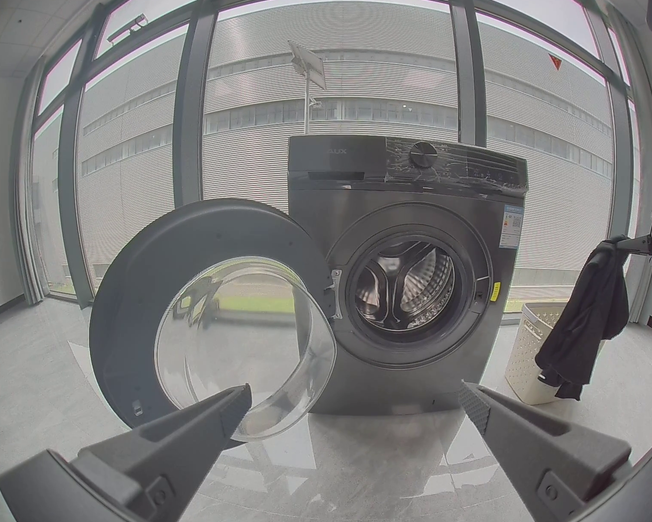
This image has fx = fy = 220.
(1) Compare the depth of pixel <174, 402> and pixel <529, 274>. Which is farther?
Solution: Pixel <529, 274>.
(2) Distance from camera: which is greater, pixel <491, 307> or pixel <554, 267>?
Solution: Pixel <554, 267>.
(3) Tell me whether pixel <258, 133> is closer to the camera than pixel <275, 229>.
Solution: No.
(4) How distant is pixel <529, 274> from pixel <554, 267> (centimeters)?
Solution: 24.1 cm.
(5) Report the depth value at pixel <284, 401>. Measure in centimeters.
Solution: 35.8 cm.
